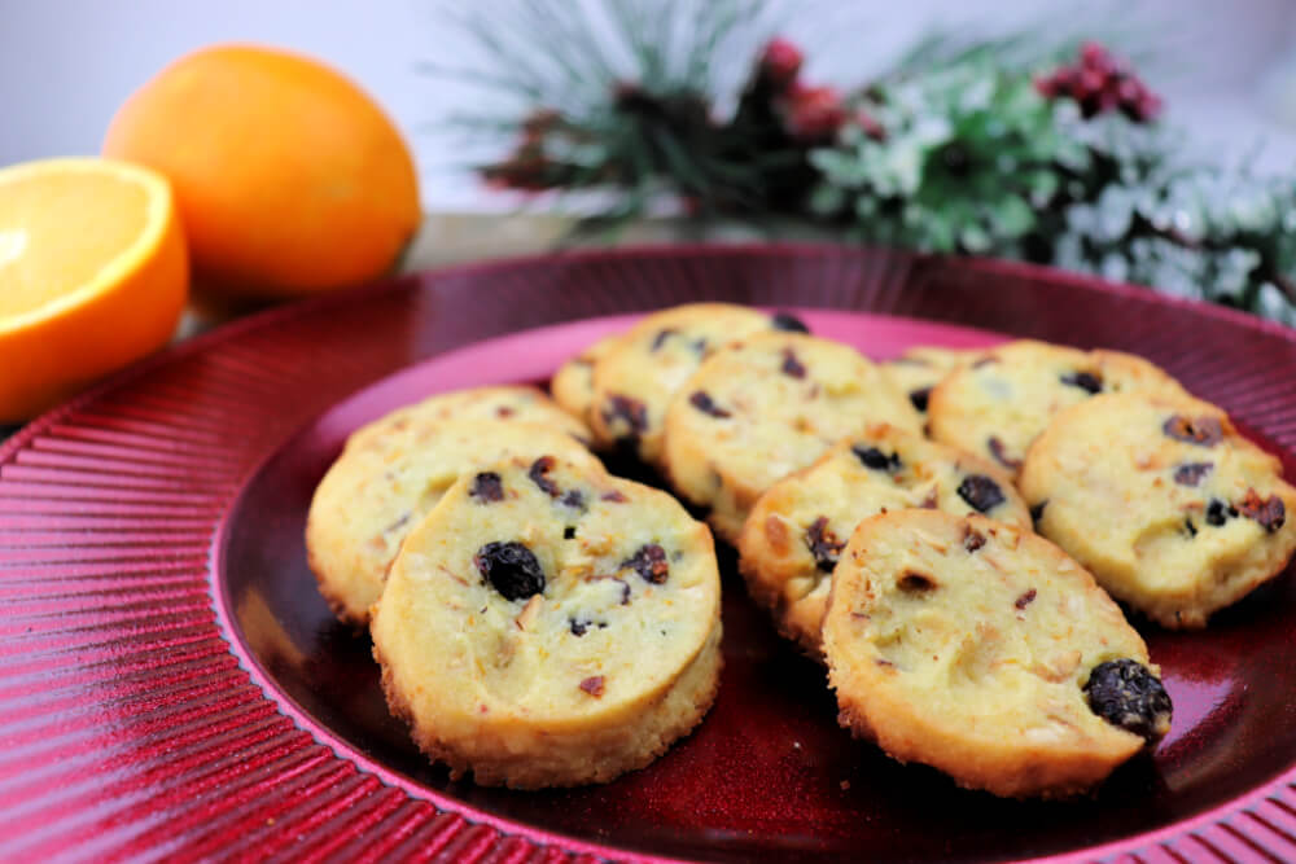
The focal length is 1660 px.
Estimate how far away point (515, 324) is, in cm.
39.5
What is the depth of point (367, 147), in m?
0.39
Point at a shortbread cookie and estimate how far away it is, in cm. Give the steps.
Position in the image: (551, 625)
Endpoints: (382, 669), (717, 583)
Apparent span = sqrt((717 - 382)^2 + (669 - 583)^2) = 346 px
Real span ≈ 5.4 cm
Depth = focal length * real span / apparent span = 1660 * 5.4 / 346 = 25.9 cm
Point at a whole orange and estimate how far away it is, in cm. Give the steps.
Position in the image: (272, 170)
Endpoints: (140, 90), (402, 248)
Apparent span = sqrt((402 - 140)^2 + (248 - 90)^2) = 306 px
Real span ≈ 7.1 cm
Depth = focal length * real span / apparent span = 1660 * 7.1 / 306 = 38.5 cm
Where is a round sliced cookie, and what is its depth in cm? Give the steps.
Position in the image: (986, 656)
Endpoints: (833, 573), (1150, 744)
Apparent span = sqrt((1150 - 833)^2 + (744 - 573)^2) = 360 px
Real span ≈ 5.5 cm
Depth = focal length * real span / apparent span = 1660 * 5.5 / 360 = 25.4 cm
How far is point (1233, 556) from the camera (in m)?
0.28
